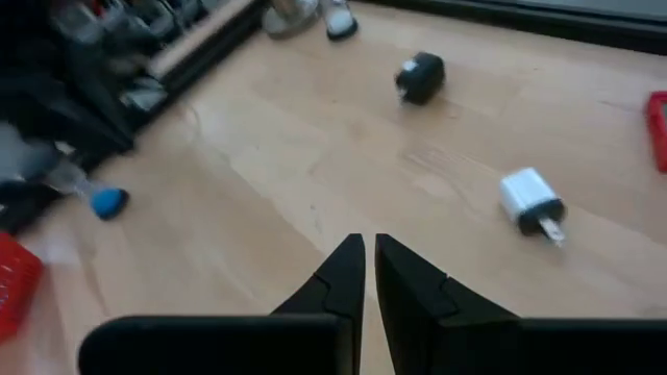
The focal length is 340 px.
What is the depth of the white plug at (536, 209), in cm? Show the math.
True size: about 5.2 cm
Edge pixels: (509, 175), (562, 242)
Apparent size = sqrt((562 - 509)^2 + (242 - 175)^2) = 85 px
Distance = focal length * true size / apparent size = 340 * 5.2 / 85 = 20.8 cm
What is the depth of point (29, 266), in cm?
39.3
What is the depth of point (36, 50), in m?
0.244
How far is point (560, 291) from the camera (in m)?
0.207
